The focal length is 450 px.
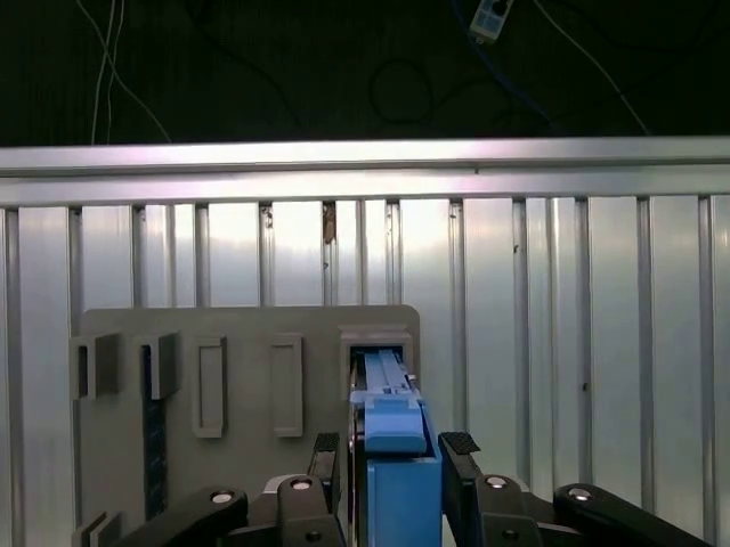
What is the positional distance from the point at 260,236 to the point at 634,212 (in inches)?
9.33

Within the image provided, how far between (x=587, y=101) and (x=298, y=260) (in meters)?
1.096

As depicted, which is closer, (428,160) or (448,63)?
(428,160)

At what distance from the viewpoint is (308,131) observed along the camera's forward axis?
110.1 cm

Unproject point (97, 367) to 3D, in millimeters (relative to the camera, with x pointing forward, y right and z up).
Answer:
(252, -149, -50)

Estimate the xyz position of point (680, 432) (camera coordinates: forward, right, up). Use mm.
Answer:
(284, 201, -98)

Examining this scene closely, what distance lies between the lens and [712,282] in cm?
28.5

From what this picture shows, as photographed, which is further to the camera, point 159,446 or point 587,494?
point 159,446

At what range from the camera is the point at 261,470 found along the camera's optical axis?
0.272 meters

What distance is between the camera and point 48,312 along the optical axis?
0.920ft

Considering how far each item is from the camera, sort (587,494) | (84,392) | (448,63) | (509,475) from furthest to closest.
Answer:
(448,63) > (509,475) > (84,392) > (587,494)

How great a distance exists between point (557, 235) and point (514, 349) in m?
0.077

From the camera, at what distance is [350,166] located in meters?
0.283

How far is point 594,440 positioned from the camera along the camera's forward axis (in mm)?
283

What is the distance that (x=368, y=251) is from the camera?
28.3 cm

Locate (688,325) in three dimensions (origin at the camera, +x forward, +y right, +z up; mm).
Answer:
(284, 207, -30)

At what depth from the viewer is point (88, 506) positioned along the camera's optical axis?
27.5cm

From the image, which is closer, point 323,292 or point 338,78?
point 323,292

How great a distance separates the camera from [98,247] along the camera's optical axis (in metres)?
0.281

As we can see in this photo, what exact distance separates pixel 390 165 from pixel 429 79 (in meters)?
0.927

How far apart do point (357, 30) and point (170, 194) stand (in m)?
0.991

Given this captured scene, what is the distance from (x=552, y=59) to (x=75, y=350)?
3.952ft

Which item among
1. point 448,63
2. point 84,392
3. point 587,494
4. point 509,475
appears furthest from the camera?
point 448,63
